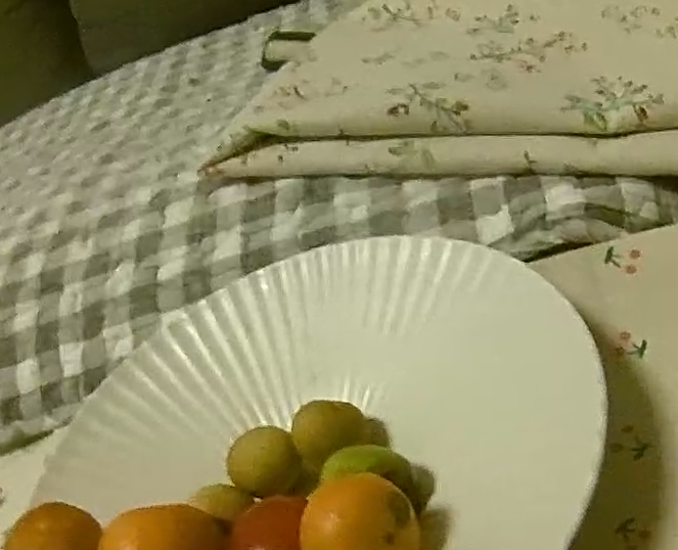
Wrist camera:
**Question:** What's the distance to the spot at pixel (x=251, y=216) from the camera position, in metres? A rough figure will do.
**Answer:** Looks like 0.36 m.

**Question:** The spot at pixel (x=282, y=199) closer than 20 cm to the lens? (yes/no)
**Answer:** No

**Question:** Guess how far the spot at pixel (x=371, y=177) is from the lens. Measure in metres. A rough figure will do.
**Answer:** I'd say 0.35 m.

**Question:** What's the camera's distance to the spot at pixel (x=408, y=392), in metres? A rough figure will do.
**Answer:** Maybe 0.27 m.

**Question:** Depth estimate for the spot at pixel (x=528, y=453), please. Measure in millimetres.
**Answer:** It's about 211 mm away.

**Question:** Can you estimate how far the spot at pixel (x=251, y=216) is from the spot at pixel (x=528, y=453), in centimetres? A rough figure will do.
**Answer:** Roughly 20 cm.

